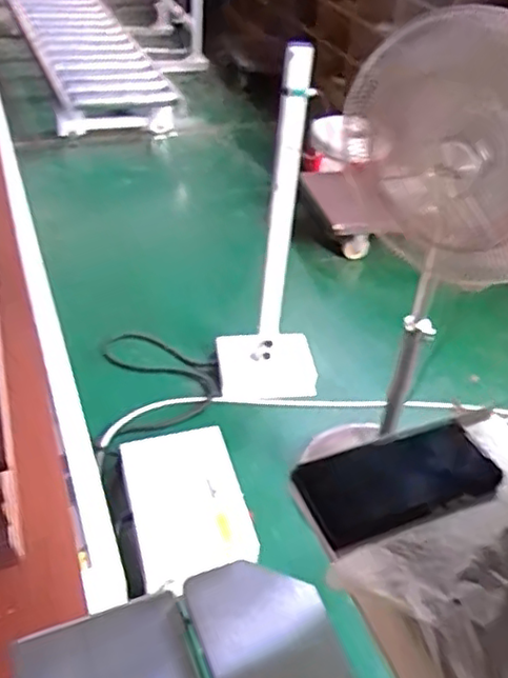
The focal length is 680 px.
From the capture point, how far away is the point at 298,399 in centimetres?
216.7

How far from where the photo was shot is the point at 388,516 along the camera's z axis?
52.9cm

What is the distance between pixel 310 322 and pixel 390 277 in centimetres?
33.7

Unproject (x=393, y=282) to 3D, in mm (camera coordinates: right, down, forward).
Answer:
(513, -206, 2434)

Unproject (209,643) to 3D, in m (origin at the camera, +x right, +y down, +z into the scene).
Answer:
(-0.038, 0.270, 0.614)

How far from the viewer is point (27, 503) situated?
4.205 ft

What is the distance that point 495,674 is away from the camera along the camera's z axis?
0.39 metres

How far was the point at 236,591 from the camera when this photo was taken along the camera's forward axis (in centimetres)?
61.5

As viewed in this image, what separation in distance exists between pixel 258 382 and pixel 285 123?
831 mm

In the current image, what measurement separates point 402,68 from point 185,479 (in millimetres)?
1113

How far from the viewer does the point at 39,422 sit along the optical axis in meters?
1.33

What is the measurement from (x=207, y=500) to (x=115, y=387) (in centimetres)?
81.7

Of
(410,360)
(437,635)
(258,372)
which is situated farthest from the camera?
(258,372)

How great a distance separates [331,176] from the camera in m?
2.87

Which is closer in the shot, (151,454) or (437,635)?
(437,635)

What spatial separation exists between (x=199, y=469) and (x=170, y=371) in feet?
2.05

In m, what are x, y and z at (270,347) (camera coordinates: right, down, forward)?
(0.058, 0.029, 2.204)

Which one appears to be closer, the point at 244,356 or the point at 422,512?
the point at 422,512

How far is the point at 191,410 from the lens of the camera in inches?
84.40

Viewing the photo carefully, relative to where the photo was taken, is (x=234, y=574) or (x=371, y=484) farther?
(x=234, y=574)

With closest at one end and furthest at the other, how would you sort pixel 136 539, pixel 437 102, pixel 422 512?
pixel 422 512
pixel 437 102
pixel 136 539

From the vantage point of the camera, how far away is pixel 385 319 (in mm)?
2420

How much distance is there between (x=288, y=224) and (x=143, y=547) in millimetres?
962
